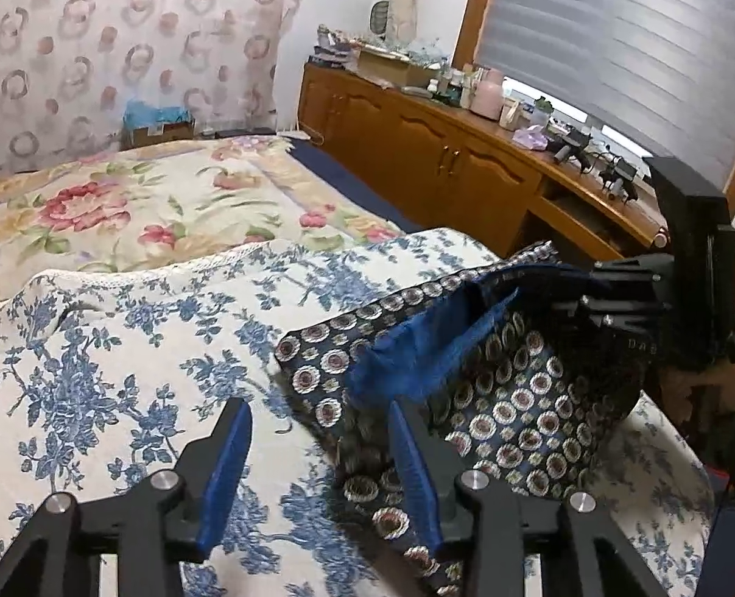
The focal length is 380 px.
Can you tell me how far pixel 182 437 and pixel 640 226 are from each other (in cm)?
133.9

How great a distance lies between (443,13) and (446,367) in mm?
2071

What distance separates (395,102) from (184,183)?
101.4 cm

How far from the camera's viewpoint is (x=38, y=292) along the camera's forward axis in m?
0.43

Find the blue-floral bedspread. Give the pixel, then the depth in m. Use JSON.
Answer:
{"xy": [95, 395], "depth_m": 0.176}

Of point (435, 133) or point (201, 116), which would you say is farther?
point (201, 116)

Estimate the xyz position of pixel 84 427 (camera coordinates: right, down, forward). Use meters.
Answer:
(-0.158, 0.073, 0.159)

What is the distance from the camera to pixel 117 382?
187 mm

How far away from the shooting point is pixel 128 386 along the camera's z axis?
7.40 inches

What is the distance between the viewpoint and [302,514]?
0.539ft

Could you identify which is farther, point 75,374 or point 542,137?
point 542,137

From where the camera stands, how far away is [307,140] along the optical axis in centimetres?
201.4

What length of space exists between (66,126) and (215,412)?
1838 millimetres

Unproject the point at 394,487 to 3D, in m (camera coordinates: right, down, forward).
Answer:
(0.016, 0.093, 0.170)

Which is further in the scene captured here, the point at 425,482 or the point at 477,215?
the point at 477,215

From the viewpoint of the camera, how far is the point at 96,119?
50.23 inches

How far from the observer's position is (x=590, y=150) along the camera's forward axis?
1.21 meters

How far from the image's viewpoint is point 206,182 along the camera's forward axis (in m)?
0.95

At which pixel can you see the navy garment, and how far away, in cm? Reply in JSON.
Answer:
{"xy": [503, 395], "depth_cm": 21.0}
